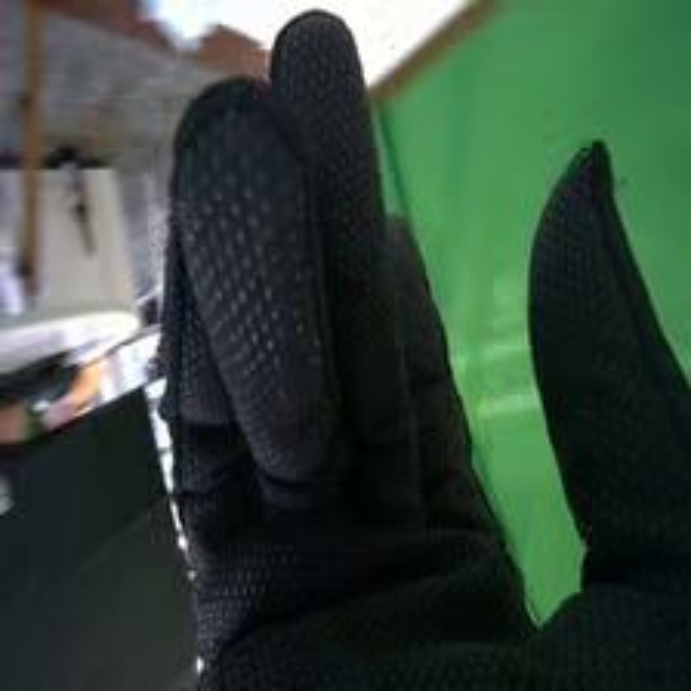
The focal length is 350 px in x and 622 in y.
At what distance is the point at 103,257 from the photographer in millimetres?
1816

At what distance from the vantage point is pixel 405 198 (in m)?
1.301

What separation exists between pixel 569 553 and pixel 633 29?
2.998 feet

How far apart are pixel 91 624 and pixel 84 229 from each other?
1536 millimetres

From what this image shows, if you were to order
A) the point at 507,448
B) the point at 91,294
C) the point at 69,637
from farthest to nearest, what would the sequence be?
1. the point at 91,294
2. the point at 507,448
3. the point at 69,637

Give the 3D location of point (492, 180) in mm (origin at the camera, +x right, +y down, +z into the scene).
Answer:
(465, -298, 1129)

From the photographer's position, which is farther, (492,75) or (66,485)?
(492,75)

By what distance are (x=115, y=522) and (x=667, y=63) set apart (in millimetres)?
1423

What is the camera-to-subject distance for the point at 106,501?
69.8 centimetres

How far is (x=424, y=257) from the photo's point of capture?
1.288 metres

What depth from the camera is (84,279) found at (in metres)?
1.739

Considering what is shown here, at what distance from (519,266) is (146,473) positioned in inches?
43.49

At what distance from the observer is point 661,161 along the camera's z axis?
910 millimetres

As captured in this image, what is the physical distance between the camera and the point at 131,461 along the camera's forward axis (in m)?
0.742

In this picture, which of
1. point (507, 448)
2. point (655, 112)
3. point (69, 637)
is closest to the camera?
point (69, 637)

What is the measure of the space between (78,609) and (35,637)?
5.9 cm

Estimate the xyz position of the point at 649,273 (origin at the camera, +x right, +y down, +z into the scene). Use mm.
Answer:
(835, -110, 960)

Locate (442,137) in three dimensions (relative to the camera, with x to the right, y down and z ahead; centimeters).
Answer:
(32.2, -39.9, 119.5)

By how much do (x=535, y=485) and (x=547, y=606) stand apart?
0.858 feet

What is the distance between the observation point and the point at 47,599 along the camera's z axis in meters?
0.615

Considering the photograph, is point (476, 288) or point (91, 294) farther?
point (91, 294)

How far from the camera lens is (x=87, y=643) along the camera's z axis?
2.119 feet
